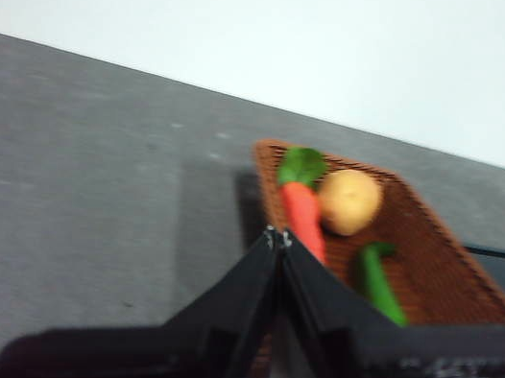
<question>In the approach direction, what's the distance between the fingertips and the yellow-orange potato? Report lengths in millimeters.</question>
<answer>approximately 271 millimeters</answer>
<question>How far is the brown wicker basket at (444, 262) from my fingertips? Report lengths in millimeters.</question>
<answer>approximately 323 millimeters</answer>
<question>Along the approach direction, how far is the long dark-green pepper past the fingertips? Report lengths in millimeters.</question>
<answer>approximately 181 millimeters</answer>
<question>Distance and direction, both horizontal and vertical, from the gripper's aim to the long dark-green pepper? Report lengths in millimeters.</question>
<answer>right: 78 millimeters, then down: 145 millimeters</answer>
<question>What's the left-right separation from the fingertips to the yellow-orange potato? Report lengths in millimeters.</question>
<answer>right: 66 millimeters</answer>
